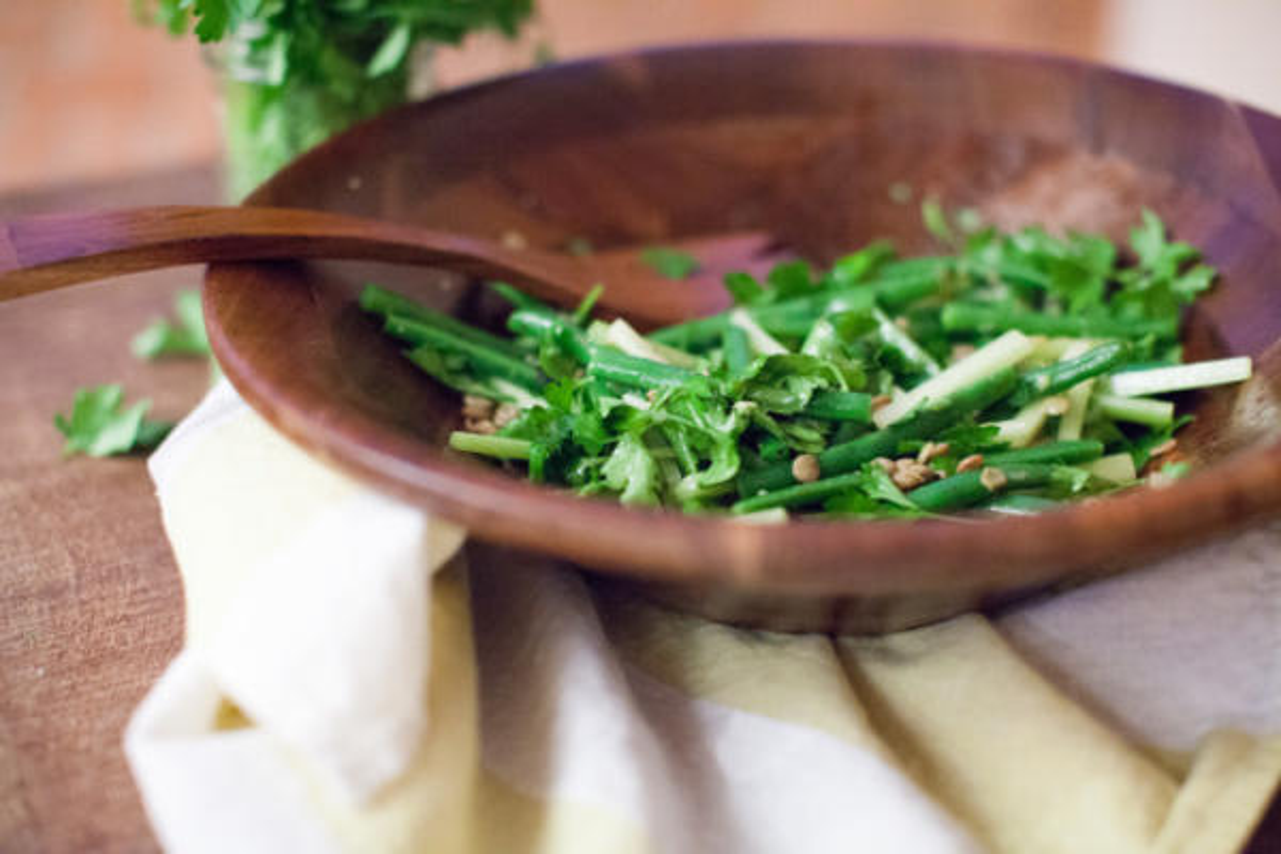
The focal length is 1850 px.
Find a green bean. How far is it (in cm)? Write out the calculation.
Pixel: (889, 434)
Edges: (739, 494), (1017, 381)
Size in the image = √((1017 − 739)² + (494 − 381)²) = 300 px
Physical size ≈ 7.6 cm
Depth = focal length × physical size ÷ size in the image = 1850 × 7.6 ÷ 300 = 46.9 cm
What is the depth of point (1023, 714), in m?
0.423
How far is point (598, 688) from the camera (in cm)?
41.8
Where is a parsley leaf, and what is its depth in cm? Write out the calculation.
Pixel: (107, 423)
Edges: (54, 421), (171, 428)
Size in the image = √((171 − 54)² + (428 − 421)²) = 117 px
Physical size ≈ 3.3 cm
Depth = focal length × physical size ÷ size in the image = 1850 × 3.3 ÷ 117 = 52.2 cm
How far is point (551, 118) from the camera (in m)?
0.590
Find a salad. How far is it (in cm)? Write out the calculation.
Pixel: (848, 378)
Edges: (419, 366), (1245, 359)
Size in the image = √((1245 − 419)² + (366 − 359)²) = 826 px
Physical size ≈ 21.8 cm
Depth = focal length × physical size ÷ size in the image = 1850 × 21.8 ÷ 826 = 48.8 cm
